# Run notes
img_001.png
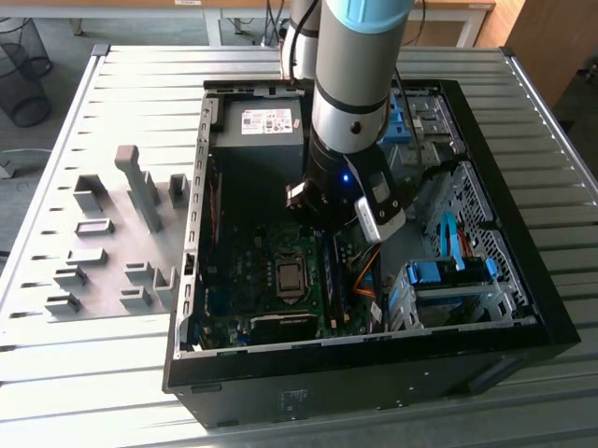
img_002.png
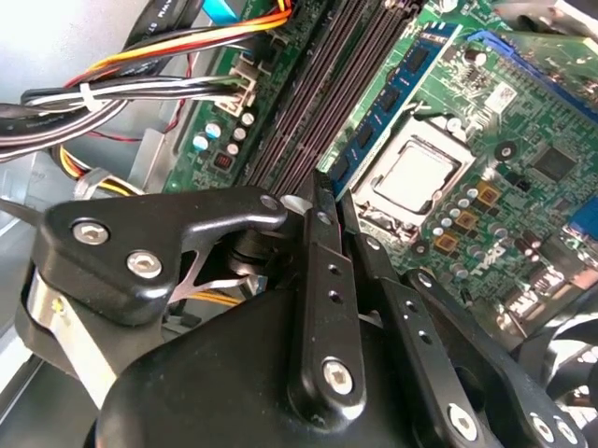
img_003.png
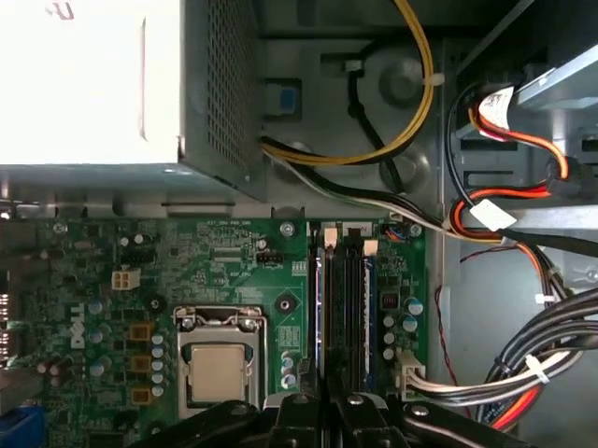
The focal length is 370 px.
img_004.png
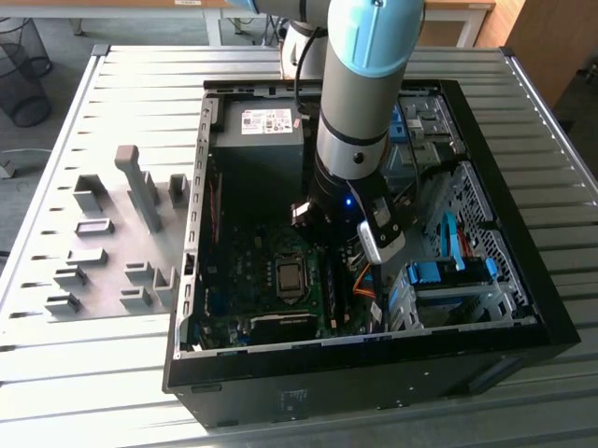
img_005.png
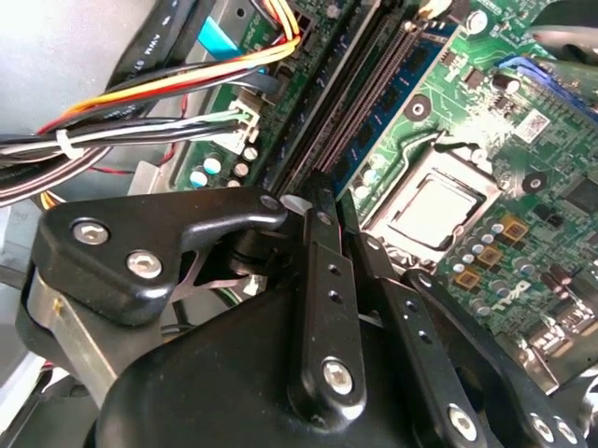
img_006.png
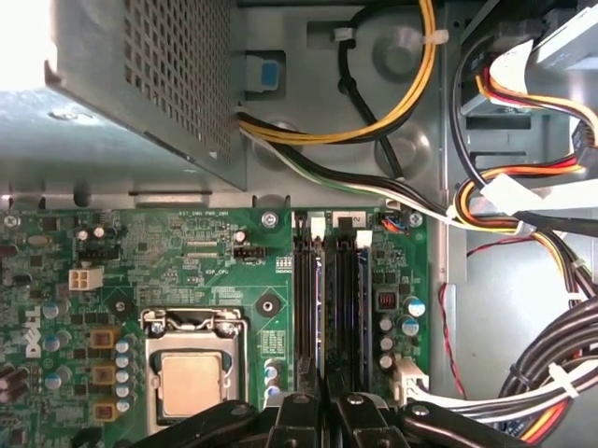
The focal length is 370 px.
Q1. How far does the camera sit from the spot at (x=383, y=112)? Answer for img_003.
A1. 21.9 centimetres.

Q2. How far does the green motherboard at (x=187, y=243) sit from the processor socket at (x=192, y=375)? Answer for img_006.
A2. 6.5 centimetres.

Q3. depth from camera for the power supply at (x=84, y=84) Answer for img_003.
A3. 7.0 centimetres.

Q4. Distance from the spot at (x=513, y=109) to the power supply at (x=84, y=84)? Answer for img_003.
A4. 15.3 centimetres.

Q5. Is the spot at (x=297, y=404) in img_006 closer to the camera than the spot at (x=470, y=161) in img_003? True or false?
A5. True.

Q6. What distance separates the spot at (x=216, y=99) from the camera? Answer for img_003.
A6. 9.7 centimetres.

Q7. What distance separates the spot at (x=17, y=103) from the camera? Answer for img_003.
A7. 7.0 centimetres.

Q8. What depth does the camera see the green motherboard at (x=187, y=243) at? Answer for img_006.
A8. 18.7 centimetres.

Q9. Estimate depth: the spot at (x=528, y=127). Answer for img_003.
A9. 16.6 centimetres.

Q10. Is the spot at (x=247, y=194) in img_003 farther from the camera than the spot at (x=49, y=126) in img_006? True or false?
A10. True.

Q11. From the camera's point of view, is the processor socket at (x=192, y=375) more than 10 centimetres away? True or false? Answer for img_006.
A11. True.

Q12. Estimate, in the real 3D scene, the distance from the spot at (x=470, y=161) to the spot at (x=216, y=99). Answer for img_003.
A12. 16.8 centimetres.

